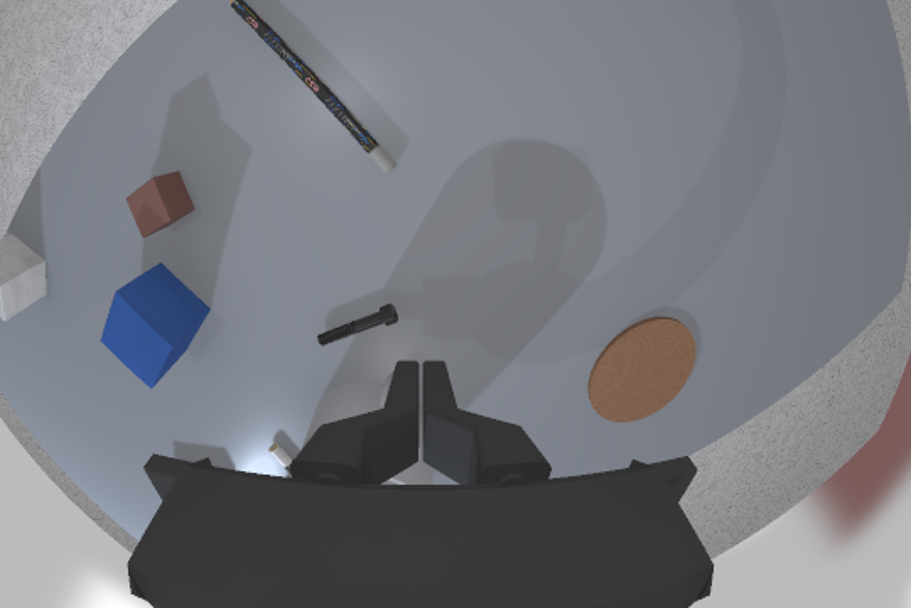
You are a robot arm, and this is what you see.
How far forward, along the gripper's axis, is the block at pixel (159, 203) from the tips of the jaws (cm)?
About 8.2 cm
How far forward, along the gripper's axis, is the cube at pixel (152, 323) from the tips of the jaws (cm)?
About 6.6 cm
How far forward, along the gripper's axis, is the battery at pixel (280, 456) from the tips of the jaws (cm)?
About 11.3 cm
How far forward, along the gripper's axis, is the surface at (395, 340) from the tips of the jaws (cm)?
About 11.3 cm
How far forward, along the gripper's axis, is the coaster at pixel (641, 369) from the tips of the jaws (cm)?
About 10.8 cm
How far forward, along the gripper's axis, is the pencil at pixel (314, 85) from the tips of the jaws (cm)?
About 9.7 cm
